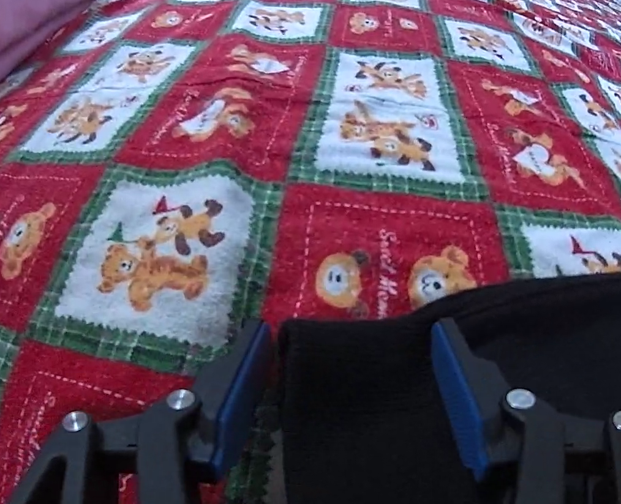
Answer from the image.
### Let me know how far beyond the point at (119,471) the point at (331,309) sits along the viewing direction. Use centimeters.
5.4 centimetres

### I'm wondering how far the point at (615,11) is from the point at (67,218). Use centimeters.
111.9 centimetres

### From the camera, how far is the point at (67,218), in centimeters?
13.8 centimetres

### For the point at (615,11) and the point at (559,349), which is farther from the camera?
the point at (615,11)

### Of the two, the point at (477,427) and the point at (553,306), which one is farther back?
the point at (553,306)

